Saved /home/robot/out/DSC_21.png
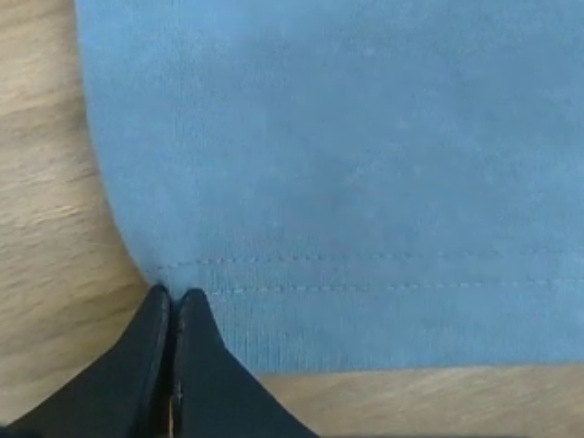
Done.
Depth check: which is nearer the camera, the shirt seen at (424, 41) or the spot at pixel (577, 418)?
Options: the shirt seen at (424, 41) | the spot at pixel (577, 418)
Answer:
the shirt seen at (424, 41)
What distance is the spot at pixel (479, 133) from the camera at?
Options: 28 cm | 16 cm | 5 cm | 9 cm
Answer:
16 cm
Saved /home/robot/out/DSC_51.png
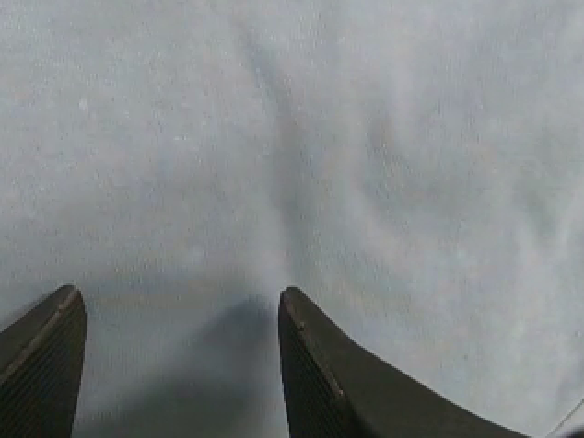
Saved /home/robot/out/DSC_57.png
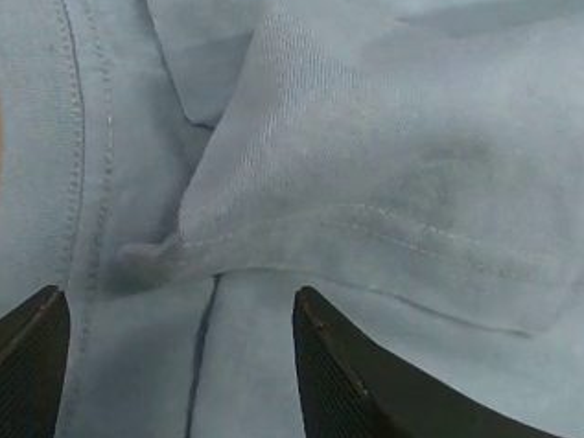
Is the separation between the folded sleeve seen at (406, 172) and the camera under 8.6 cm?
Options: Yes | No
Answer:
No
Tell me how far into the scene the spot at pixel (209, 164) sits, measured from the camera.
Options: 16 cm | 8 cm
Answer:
16 cm
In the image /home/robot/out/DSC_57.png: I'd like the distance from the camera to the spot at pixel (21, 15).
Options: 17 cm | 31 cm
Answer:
17 cm
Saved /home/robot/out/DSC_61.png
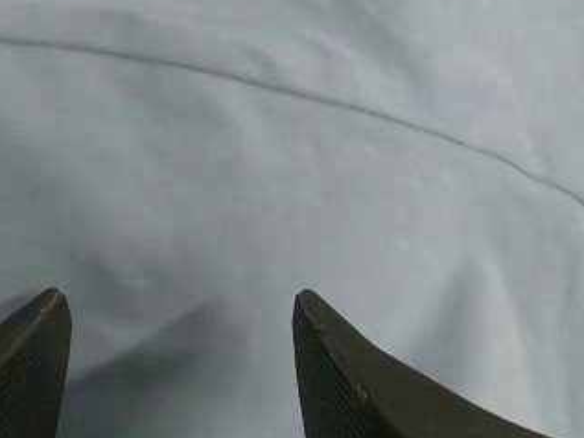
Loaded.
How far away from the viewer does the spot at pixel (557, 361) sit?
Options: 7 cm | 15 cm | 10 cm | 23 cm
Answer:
23 cm
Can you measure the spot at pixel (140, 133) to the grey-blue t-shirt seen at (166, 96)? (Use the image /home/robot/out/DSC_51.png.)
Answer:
1 cm
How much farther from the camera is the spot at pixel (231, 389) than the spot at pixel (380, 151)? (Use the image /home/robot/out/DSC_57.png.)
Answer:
3 cm
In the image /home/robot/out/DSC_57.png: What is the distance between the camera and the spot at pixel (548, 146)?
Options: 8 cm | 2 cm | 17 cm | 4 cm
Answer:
17 cm
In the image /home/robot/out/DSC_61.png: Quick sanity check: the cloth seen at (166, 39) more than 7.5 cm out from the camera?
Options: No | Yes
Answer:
Yes
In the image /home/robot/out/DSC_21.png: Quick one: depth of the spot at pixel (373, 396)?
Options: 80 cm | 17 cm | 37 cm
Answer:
17 cm
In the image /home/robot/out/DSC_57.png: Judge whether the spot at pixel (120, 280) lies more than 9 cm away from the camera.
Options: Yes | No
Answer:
Yes
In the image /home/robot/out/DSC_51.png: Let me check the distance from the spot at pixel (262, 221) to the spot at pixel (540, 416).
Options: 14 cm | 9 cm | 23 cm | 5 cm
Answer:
9 cm
